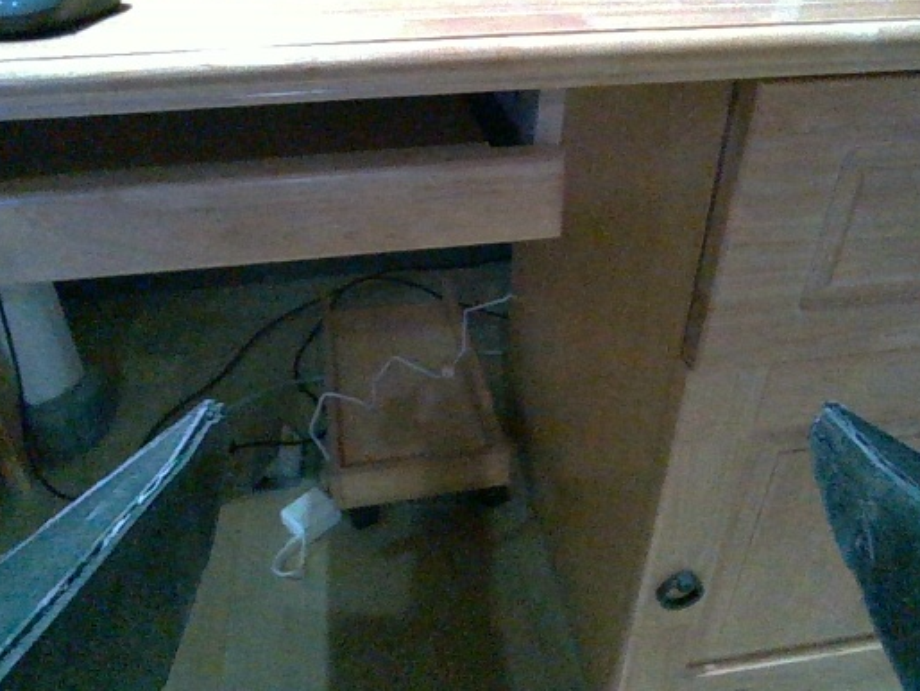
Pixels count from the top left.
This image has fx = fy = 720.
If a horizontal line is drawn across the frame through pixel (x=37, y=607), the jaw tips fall above it.
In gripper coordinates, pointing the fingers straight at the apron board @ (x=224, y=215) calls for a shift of 11.4 centimeters left and 7.2 centimeters down.
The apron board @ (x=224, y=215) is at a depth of 32.6 centimeters.
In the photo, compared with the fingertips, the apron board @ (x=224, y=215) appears higher.
